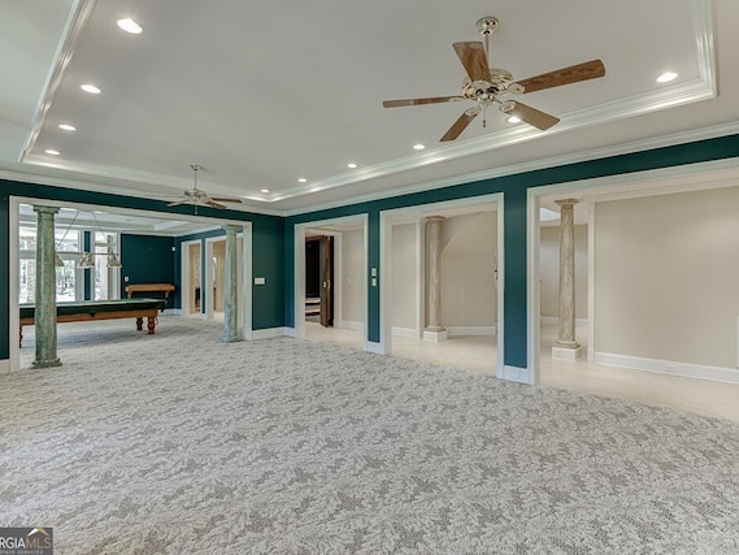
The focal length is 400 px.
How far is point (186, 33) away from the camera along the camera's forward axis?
244 centimetres

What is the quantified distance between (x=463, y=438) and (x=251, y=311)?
18.9 feet

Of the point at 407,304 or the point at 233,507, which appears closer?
the point at 233,507

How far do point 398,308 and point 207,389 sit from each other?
491 centimetres

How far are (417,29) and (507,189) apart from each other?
2937 mm

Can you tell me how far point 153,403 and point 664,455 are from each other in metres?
4.39

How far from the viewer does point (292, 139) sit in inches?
170

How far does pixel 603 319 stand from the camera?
5.70m

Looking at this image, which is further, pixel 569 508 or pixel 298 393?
pixel 298 393

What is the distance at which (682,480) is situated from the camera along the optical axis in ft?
7.92

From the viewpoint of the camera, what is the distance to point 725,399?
401 centimetres

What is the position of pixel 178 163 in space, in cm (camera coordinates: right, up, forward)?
(-245, 147, 527)

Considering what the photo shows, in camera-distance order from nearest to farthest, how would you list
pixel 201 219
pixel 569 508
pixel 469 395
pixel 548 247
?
pixel 569 508 < pixel 469 395 < pixel 201 219 < pixel 548 247

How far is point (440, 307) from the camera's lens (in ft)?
26.5

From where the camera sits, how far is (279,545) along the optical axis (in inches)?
75.4

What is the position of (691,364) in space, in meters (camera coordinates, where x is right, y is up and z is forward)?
(4.12, -1.11, 4.95)

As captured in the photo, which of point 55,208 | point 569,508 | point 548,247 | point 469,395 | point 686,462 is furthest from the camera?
point 548,247

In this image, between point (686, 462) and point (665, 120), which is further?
point (665, 120)

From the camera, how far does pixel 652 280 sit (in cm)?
527

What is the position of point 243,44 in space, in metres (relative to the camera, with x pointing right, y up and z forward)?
(-0.79, 1.46, 2.56)

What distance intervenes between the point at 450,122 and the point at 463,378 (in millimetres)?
2968

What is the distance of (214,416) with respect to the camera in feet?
11.9

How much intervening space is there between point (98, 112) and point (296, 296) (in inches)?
197
